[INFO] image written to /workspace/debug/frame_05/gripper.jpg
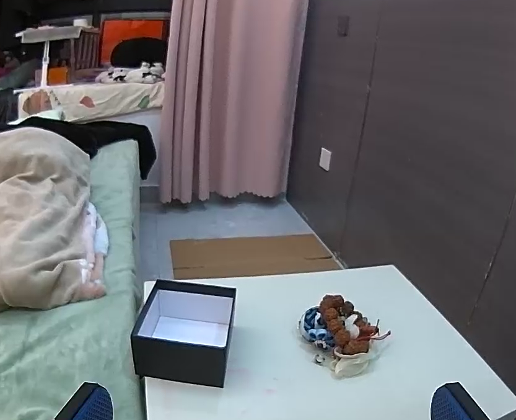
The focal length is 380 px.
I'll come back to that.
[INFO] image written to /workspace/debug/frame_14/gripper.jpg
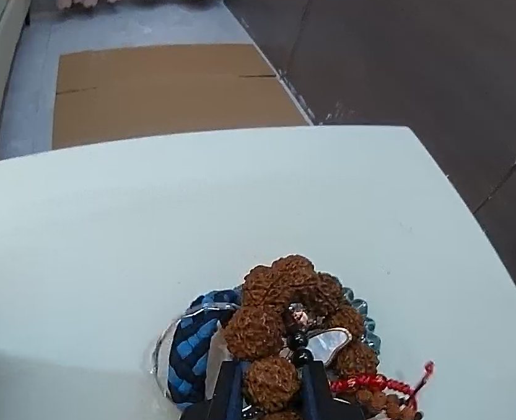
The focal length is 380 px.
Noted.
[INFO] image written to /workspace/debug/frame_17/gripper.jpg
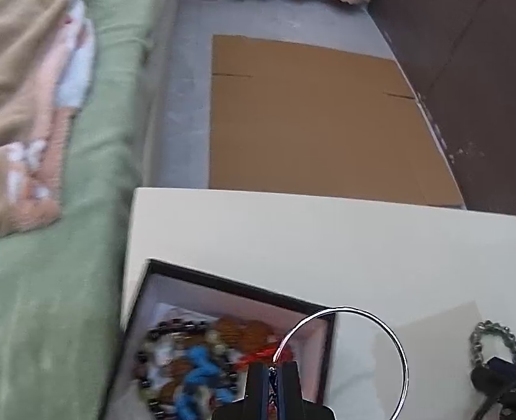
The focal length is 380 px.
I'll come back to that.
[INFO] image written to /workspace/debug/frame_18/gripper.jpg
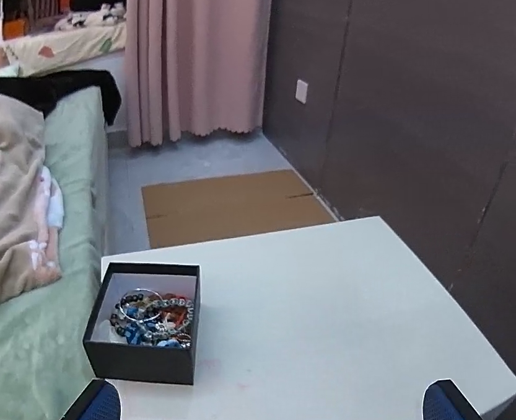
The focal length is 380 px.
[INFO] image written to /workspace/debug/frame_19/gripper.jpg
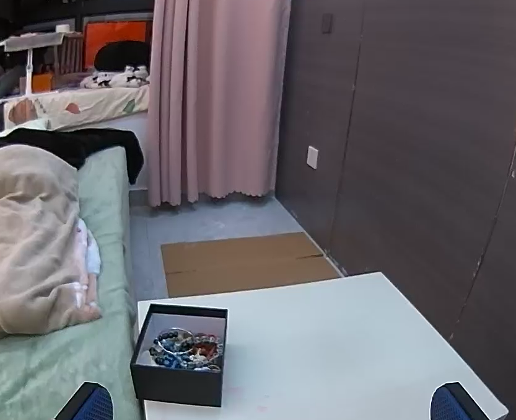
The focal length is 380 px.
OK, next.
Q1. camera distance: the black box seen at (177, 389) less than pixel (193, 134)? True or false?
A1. true

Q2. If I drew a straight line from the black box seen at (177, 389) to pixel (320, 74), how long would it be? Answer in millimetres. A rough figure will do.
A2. approximately 1483 mm

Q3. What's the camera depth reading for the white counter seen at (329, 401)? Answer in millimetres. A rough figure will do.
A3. approximately 405 mm

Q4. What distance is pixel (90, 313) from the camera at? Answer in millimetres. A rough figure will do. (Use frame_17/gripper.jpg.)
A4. approximately 230 mm

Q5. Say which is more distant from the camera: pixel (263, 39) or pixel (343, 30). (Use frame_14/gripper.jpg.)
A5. pixel (263, 39)

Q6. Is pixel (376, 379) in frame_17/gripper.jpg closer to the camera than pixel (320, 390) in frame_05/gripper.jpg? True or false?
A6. true

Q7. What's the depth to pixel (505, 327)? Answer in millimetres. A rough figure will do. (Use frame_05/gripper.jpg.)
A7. approximately 727 mm

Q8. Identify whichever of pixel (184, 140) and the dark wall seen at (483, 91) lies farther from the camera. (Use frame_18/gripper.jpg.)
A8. pixel (184, 140)

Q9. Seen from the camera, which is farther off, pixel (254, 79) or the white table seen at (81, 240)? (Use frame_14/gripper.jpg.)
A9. pixel (254, 79)

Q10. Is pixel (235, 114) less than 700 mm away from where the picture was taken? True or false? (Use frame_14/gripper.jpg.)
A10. false

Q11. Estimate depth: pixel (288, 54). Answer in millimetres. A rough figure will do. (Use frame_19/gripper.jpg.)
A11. approximately 1885 mm

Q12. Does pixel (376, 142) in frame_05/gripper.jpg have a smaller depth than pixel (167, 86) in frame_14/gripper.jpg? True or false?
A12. false

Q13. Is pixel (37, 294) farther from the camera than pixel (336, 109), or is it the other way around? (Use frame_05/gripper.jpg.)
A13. pixel (336, 109)

